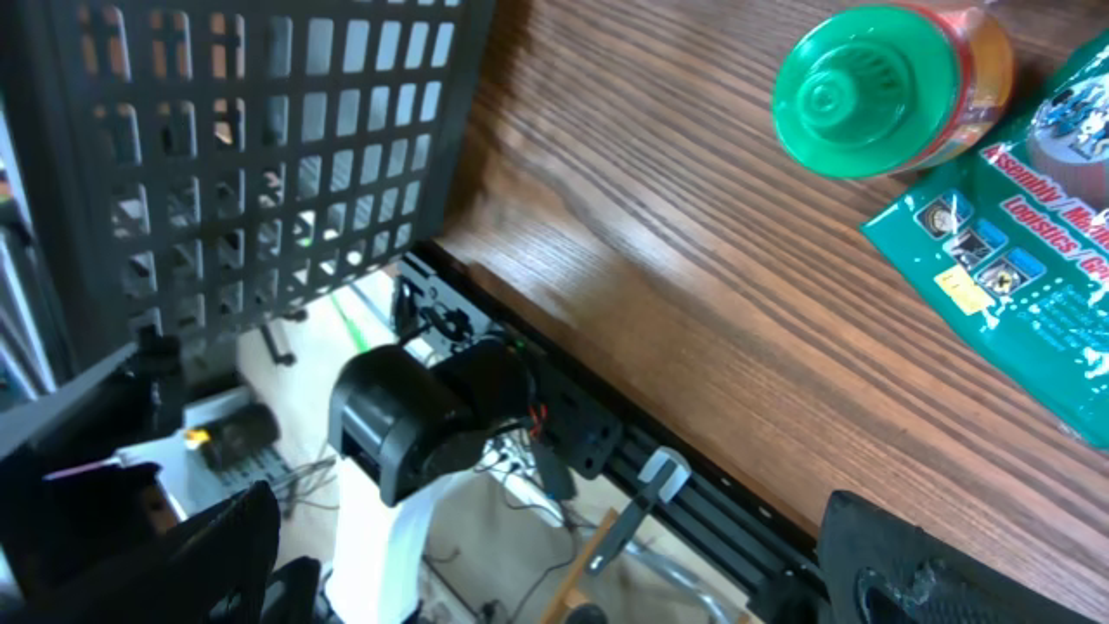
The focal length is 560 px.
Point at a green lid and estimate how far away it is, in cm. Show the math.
Pixel: (869, 77)
Edge pixels: (808, 35), (922, 149)
Size in the image = sqrt((922 - 808)^2 + (149 - 35)^2) = 161 px
True size ≈ 4.0 cm
Depth = focal length * true size / size in the image = 560 * 4.0 / 161 = 13.9 cm
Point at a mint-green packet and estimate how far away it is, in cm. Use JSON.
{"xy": [992, 234], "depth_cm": 23.4}
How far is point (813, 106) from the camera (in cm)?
13.6
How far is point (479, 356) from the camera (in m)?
0.40
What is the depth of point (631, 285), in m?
0.37
